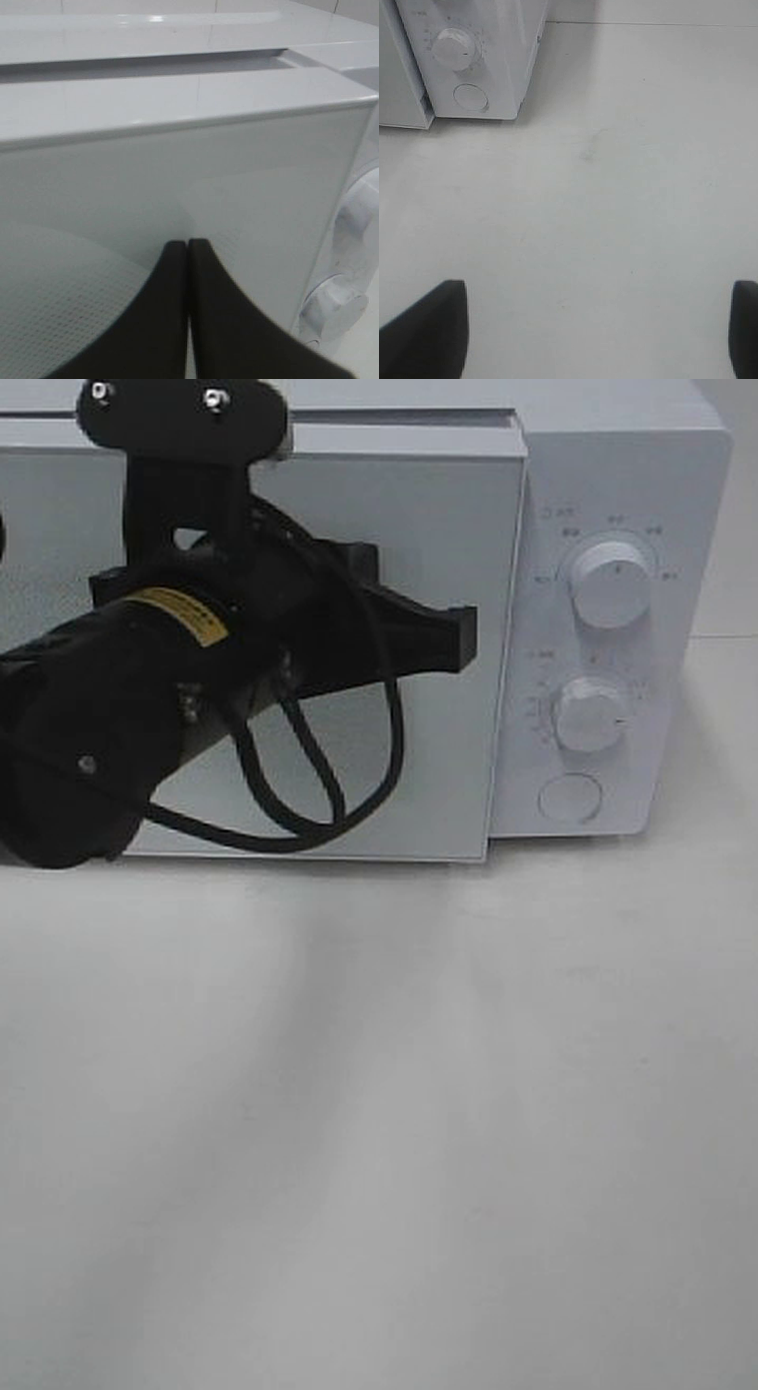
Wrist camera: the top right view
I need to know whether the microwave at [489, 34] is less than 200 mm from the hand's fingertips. No.
